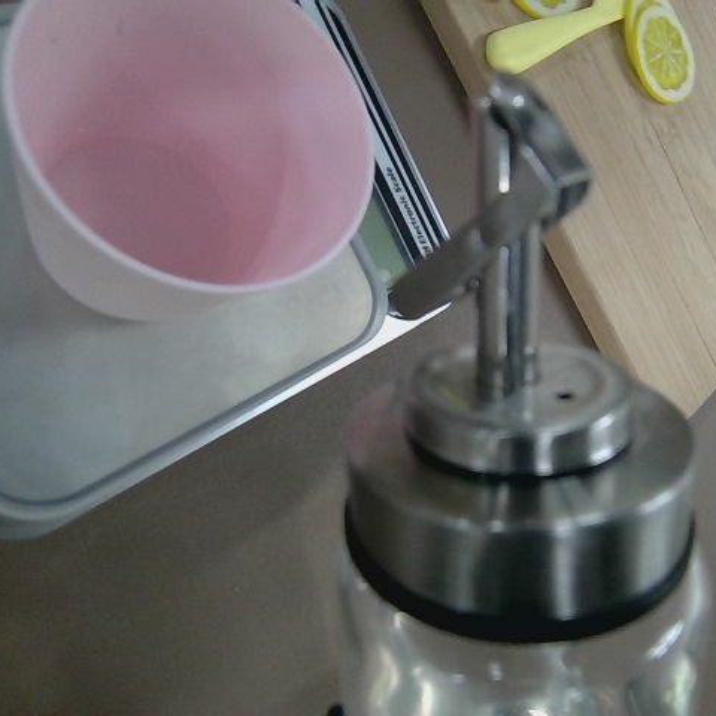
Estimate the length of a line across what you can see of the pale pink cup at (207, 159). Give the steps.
Real size ≈ 7.4 cm
Edge pixels: (17, 159), (372, 159)
Size in pixels = 372 - 17 = 355 px
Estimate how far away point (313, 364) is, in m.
0.243
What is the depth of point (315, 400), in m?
0.282
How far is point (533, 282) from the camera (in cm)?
16.0
